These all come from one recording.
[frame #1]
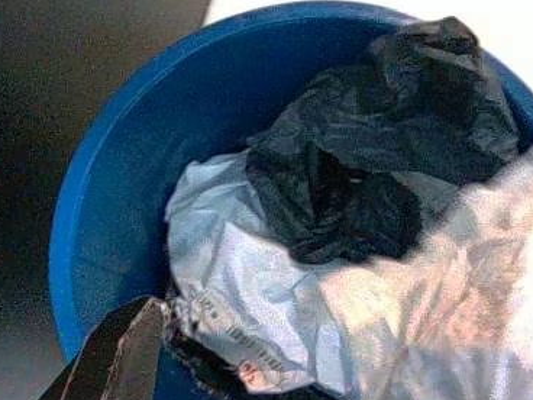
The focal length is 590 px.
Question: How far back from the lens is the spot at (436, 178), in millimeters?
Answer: 355mm

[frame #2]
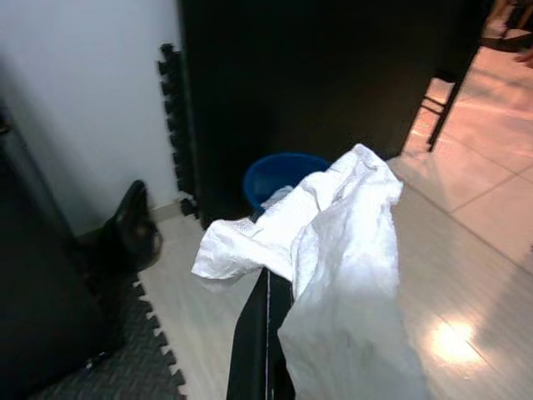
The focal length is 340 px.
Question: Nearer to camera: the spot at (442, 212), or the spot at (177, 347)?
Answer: The spot at (177, 347)

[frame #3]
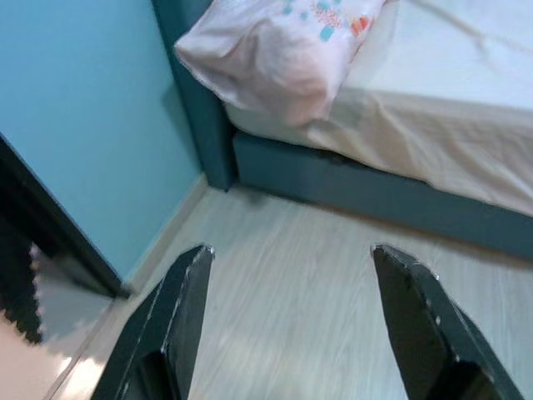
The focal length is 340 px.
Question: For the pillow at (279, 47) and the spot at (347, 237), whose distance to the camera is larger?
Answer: The spot at (347, 237)

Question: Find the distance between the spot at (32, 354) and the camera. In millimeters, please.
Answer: 886mm

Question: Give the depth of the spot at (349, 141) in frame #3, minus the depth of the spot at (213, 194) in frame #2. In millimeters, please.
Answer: -240mm

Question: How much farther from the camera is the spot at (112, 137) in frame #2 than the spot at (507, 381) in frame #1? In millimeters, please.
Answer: 822mm

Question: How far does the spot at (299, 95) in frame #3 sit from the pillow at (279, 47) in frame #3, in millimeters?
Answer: 100mm

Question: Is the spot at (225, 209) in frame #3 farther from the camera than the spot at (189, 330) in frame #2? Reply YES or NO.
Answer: YES

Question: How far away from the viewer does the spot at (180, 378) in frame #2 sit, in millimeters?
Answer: 822mm

